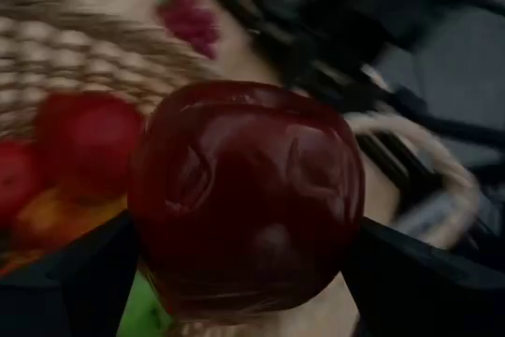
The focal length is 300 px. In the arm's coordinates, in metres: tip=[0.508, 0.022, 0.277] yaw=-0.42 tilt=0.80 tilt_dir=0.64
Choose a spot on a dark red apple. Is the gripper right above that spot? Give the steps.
Dark red apple: at (248, 187)
Going straight down, the gripper lands at: (239, 224)
Offset right in the image ≈ -0.015 m, after correcting for the viewing angle (in raw pixels, the point is right of the landing spot)
Offset up in the image ≈ 0.005 m
Image right, in the arm's axes = (cos(yaw), sin(yaw)) = (cos(-0.42), sin(-0.42)) = (0.913, -0.408)
Image up, in the arm's axes = (-sin(yaw), cos(yaw)) = (0.408, 0.913)
Move = offset right × image right + offset up × image up = -0.015 × (0.913, -0.408) + 0.005 × (0.408, 0.913) = (-0.012, 0.011) m
Target = tip + move = (0.508, 0.022) + (-0.012, 0.011) = (0.496, 0.033) m
Length of the move = √((-0.012)² + 0.011²) = 0.016 m
Lined up (within 0.02 m)? 0.016 < 0.02, so yes
